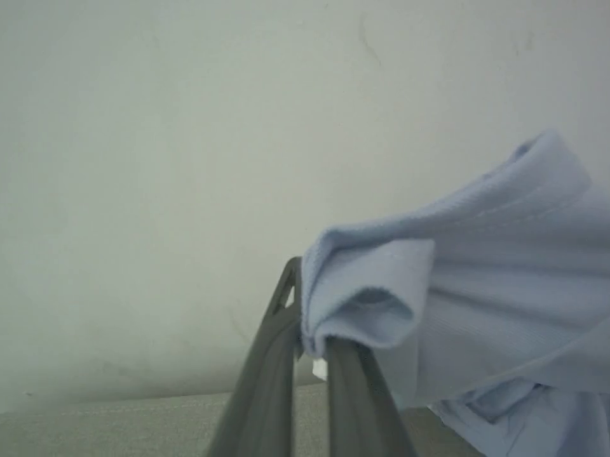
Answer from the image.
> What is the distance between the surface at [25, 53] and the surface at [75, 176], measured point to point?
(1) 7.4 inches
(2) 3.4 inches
(2) 3.4 inches
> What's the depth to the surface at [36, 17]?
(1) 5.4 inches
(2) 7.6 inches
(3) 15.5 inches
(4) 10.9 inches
(2) 7.6 inches
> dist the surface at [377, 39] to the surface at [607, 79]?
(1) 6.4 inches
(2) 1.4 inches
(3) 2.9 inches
(1) 6.4 inches
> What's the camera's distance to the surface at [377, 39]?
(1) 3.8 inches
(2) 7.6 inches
(2) 7.6 inches
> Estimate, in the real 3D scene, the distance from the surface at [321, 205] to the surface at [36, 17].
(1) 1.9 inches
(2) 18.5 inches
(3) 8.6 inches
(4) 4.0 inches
(3) 8.6 inches
